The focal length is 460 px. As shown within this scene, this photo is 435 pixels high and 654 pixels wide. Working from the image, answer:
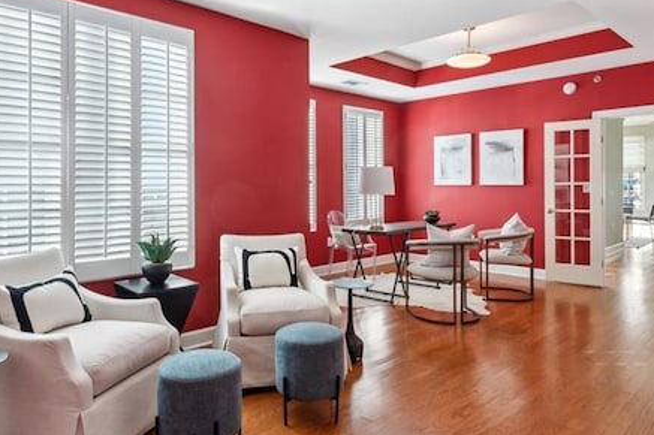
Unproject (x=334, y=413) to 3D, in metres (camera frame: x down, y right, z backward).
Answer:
(1.09, 0.03, -2.67)

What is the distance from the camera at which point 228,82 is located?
386 centimetres

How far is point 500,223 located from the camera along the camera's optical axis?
22.5 ft

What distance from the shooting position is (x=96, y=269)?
316 centimetres

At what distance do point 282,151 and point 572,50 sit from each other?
3627mm

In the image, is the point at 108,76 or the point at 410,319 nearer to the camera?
the point at 108,76

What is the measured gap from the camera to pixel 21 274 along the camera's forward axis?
248cm

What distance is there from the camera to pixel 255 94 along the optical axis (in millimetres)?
4057

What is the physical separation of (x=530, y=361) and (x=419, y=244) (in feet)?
4.70

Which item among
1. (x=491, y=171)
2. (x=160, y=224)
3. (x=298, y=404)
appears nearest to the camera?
(x=298, y=404)

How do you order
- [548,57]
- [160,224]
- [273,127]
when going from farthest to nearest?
[548,57] → [273,127] → [160,224]

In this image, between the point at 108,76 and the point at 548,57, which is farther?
the point at 548,57

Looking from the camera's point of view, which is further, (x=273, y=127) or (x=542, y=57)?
(x=542, y=57)

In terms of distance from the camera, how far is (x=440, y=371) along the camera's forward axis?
129 inches

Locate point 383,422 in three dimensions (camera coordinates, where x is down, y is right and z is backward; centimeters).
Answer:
(110, 30, -259)

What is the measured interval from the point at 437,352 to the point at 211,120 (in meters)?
2.57

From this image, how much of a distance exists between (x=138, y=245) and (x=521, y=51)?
503 cm

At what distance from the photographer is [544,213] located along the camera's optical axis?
20.9ft

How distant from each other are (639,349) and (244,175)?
11.3 ft

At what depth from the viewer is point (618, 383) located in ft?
10.3

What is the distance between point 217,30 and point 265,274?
81.9 inches

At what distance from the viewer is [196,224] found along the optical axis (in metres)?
3.73

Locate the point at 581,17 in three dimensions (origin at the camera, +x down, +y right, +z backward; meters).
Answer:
(-2.10, 2.64, -4.79)
